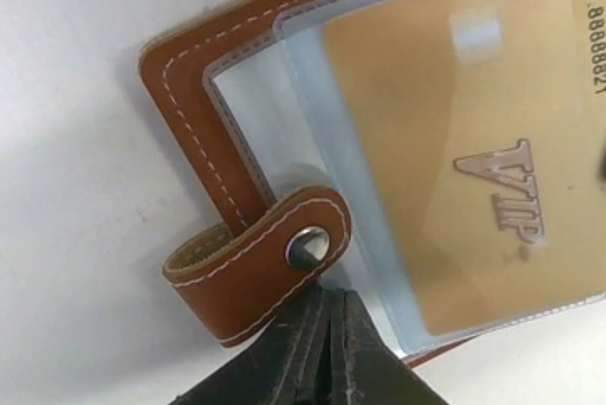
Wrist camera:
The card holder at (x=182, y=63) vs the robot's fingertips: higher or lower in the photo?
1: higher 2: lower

1

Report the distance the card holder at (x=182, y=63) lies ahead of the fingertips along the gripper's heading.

0.4 inches.

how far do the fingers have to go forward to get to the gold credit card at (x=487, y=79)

0.6 inches.

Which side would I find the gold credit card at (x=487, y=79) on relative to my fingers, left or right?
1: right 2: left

1

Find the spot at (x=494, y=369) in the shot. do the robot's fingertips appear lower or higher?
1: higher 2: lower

1

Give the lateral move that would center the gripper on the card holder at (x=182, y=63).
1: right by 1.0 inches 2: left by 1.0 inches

2

